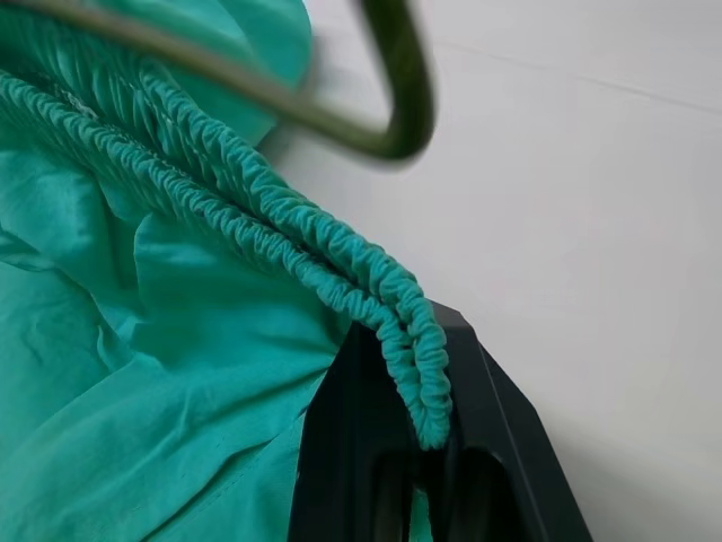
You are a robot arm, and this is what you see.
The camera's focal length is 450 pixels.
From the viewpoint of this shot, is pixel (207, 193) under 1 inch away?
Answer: No
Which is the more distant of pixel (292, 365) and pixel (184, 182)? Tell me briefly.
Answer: Pixel (292, 365), by depth.
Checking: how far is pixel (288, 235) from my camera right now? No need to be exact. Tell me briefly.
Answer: Estimated at 3 inches.
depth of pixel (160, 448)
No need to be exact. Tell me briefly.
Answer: It's about 4 inches away.
